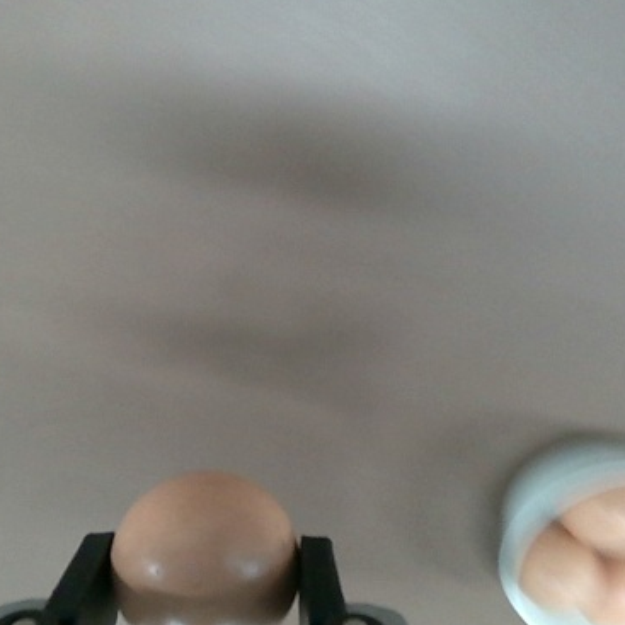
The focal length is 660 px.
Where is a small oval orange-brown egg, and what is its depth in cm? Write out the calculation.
Position in the image: (562, 578)
Opposite edges: (528, 549), (594, 601)
Apparent size = √((594 - 528)² + (601 - 549)²) = 84 px
Real size ≈ 4.3 cm
Depth = focal length · real size / apparent size = 660 · 4.3 / 84 = 33.8 cm
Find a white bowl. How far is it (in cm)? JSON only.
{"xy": [581, 467], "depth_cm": 33.4}
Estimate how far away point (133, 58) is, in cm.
30.7
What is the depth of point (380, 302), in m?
0.341
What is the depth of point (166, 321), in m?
0.356
